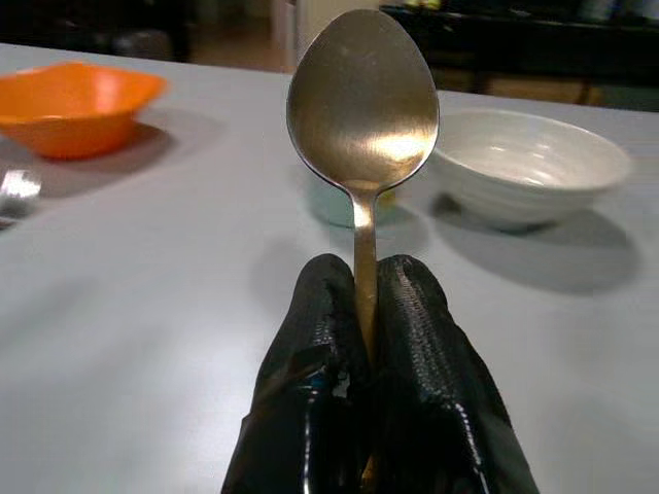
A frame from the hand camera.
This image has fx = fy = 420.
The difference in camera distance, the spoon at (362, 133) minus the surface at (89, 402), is -73 millimetres.
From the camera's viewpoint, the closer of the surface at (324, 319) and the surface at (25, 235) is the surface at (324, 319).
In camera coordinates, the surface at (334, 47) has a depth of 124 millimetres.
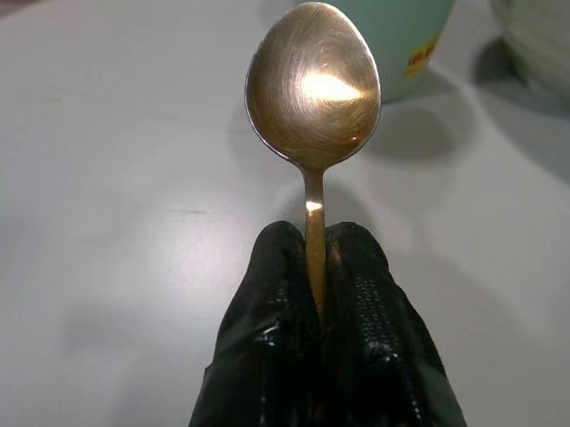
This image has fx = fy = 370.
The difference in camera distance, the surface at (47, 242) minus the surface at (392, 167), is -28 millimetres.
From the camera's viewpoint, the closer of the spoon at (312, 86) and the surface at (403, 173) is the spoon at (312, 86).
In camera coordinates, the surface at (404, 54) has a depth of 158 millimetres.
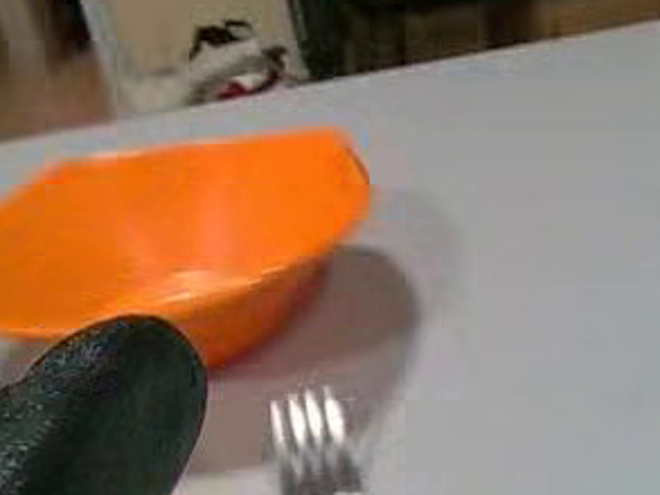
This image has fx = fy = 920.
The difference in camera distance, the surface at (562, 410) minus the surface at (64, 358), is 232 millimetres.
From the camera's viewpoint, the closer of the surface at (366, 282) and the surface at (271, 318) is the surface at (271, 318).
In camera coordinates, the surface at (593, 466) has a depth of 289 millimetres.
